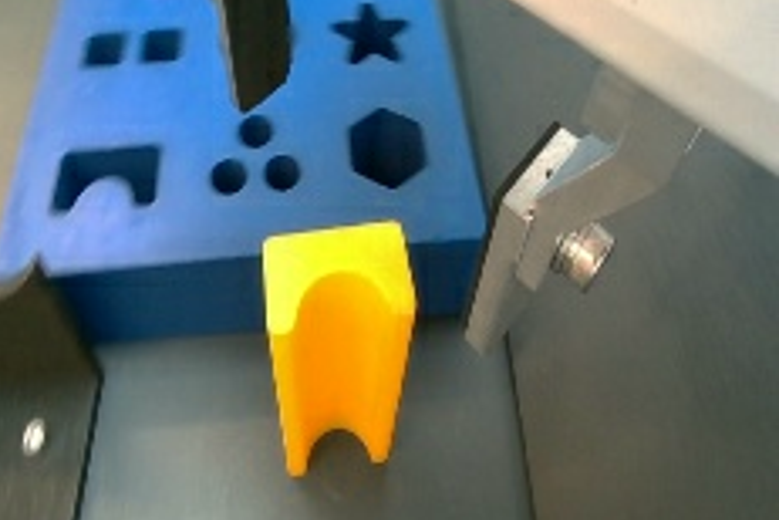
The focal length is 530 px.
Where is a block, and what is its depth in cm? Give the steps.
Location: (342, 302)
Endpoints: (275, 357), (408, 338)
Span in the image = √((408 - 275)² + (357 - 338)²) = 134 px
Physical span ≈ 4.4 cm
Depth = focal length · physical span / span in the image = 530 · 4.4 / 134 = 17.4 cm
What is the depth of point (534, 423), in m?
0.244
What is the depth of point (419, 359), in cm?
27.2
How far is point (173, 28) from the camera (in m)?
0.307
